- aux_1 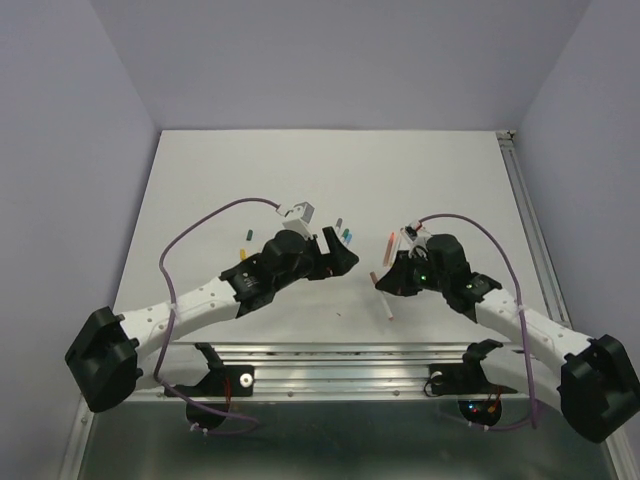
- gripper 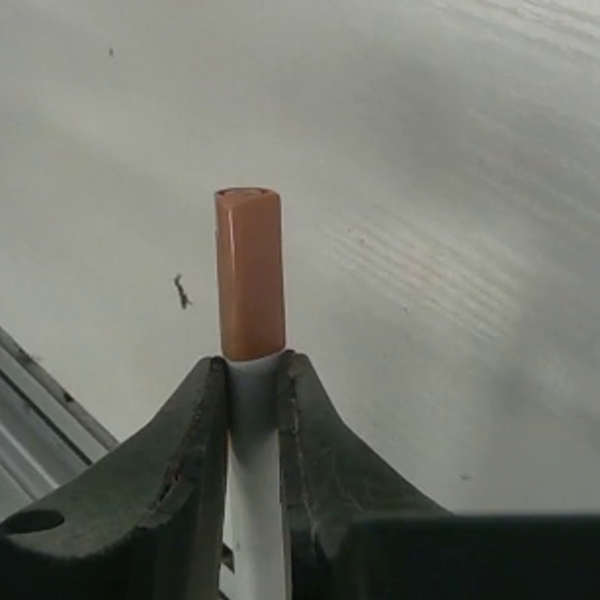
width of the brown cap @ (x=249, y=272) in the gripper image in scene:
1.1 cm
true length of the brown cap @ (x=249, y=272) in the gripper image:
3.0 cm
